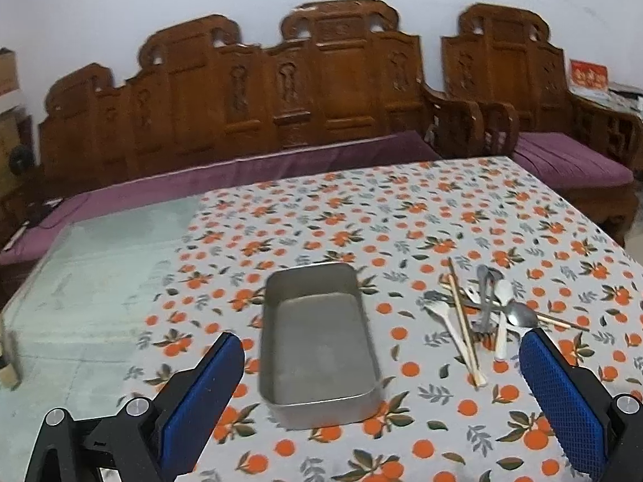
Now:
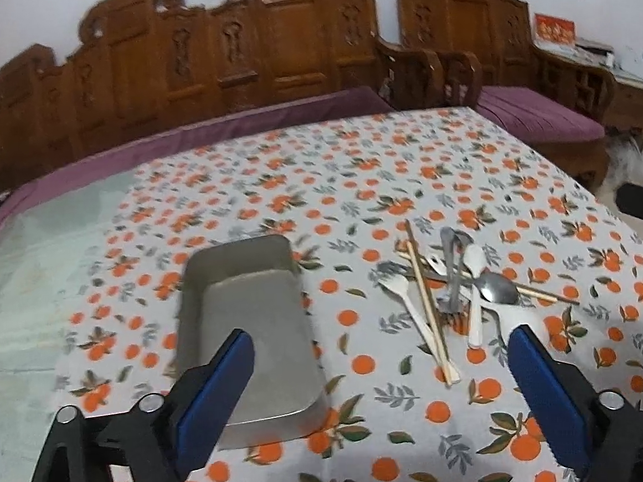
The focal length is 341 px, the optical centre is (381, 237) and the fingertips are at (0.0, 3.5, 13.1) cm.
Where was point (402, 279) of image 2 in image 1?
[444, 305]
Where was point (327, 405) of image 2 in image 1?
[380, 398]
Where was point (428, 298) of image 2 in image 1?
[465, 321]
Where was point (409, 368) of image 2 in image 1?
[446, 373]
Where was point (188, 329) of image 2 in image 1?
[266, 336]
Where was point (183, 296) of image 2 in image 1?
[263, 309]
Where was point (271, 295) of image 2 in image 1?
[336, 313]
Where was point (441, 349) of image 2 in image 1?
[472, 360]
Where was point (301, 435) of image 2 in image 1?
[357, 420]
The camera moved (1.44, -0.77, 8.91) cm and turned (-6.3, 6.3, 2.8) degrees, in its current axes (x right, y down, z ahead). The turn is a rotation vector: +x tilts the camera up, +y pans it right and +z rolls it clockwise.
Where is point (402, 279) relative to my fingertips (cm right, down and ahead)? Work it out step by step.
Same point in image 1: (444, 305)
Lens distortion: too large to triangulate
Estimated depth ≈ 35.7 cm
Right of the camera = (x - centre x) · depth / focal length = (402 - 381) · 35.7 / 341 = 2.2 cm
Down from the camera = (y - centre y) · depth / focal length = (279 - 237) · 35.7 / 341 = 4.4 cm
Offset = (right, down, depth) - fingertips = (2.2, 4.4, 35.7) - (0.0, 3.5, 13.1) = (2.2, 0.9, 22.6) cm
Between the fingers? no
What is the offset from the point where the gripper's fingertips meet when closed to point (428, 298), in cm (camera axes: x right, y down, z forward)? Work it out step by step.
Same point in image 1: (465, 321)
Lens distortion: too large to triangulate
Estimated depth ≈ 34.5 cm
Right of the camera = (x - centre x) · depth / focal length = (428 - 381) · 34.5 / 341 = 4.8 cm
Down from the camera = (y - centre y) · depth / focal length = (298 - 237) · 34.5 / 341 = 6.2 cm
Offset = (right, down, depth) - fingertips = (4.8, 6.2, 34.5) - (0.0, 3.5, 13.1) = (4.8, 2.7, 21.4) cm
Between the fingers? no
